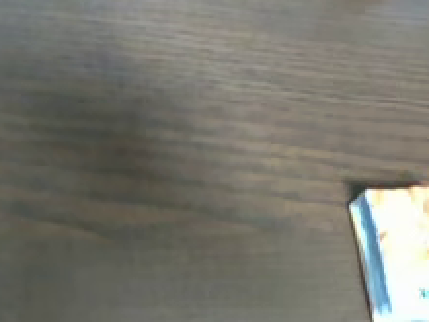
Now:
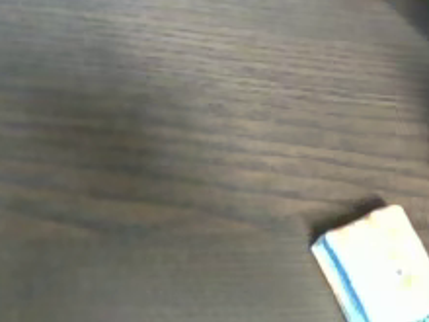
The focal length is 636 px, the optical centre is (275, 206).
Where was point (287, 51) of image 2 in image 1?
[287, 53]
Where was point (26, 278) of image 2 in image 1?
[26, 279]
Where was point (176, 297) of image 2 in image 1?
[176, 298]
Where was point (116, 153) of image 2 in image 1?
[116, 154]
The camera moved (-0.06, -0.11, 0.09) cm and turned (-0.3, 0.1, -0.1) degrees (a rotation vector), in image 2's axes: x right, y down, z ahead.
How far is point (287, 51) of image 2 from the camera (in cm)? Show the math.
Same point in image 1: (287, 53)
Lens distortion: small
Without the rotation = (287, 53) rotated by (0.3, -0.1, 0.1) degrees = (286, 49)
Disparity in y = 49 - 51 = -2 px, too small to triangulate
Estimated depth ≈ 40.6 cm
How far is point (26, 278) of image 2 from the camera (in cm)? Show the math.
Same point in image 1: (26, 279)
Lens distortion: small
Without the rotation = (26, 279) rotated by (0.3, -0.1, 0.1) degrees = (25, 275)
Disparity in y = 275 - 278 = -3 px, too small to triangulate
Estimated depth ≈ 30.8 cm
